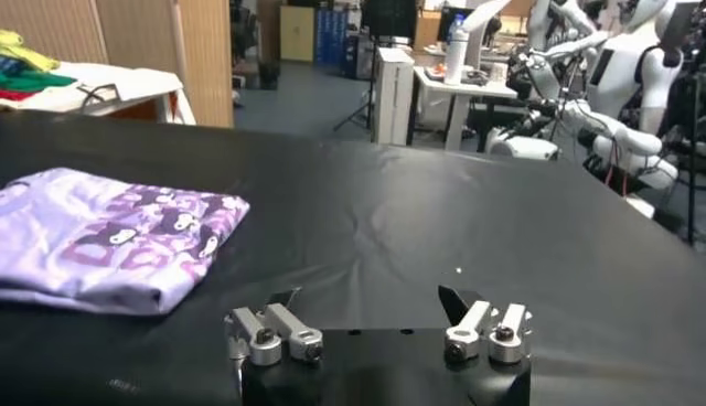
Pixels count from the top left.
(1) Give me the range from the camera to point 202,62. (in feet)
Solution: 8 ft
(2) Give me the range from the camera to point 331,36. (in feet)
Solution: 24 ft
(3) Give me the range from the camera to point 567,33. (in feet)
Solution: 8 ft
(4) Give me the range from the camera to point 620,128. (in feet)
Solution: 5 ft
